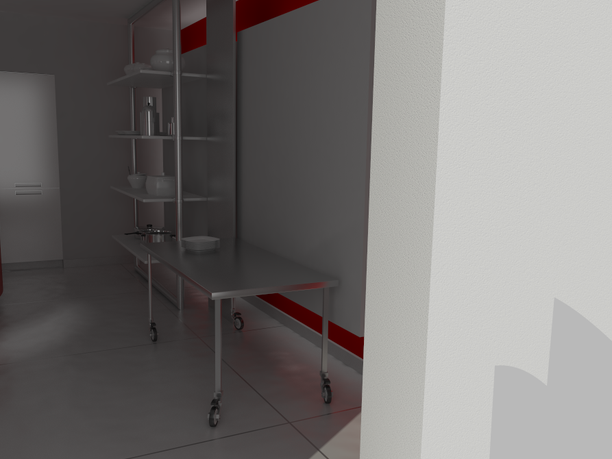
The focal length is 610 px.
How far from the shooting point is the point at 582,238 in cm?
182

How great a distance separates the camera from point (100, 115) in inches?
261

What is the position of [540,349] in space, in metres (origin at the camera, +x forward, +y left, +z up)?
(1.80, -0.70, -0.36)

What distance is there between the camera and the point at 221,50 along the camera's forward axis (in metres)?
4.64

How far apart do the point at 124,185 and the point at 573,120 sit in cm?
523

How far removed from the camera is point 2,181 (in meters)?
6.28

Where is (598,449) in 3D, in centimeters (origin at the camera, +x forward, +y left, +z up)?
(201, -98, -74)

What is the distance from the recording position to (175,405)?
3.27 meters

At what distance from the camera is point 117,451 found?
2.79 m

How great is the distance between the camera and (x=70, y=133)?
6509 mm

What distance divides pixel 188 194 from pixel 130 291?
1.09 metres

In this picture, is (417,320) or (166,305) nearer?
(417,320)

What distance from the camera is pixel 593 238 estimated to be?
1.84 meters

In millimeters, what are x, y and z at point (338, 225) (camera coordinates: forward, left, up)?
(3354, -178, 24)

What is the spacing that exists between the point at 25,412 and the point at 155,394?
66 centimetres

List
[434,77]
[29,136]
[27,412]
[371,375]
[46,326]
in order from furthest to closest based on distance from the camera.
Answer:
[29,136] > [46,326] > [27,412] > [371,375] > [434,77]

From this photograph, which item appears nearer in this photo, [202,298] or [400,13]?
[400,13]

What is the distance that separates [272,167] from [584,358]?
102 inches

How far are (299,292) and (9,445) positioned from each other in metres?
1.77

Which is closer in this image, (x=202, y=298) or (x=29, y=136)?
(x=202, y=298)

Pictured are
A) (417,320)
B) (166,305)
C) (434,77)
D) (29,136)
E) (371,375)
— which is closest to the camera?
(434,77)

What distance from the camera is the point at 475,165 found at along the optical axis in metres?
1.58

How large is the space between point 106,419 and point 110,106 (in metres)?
4.38
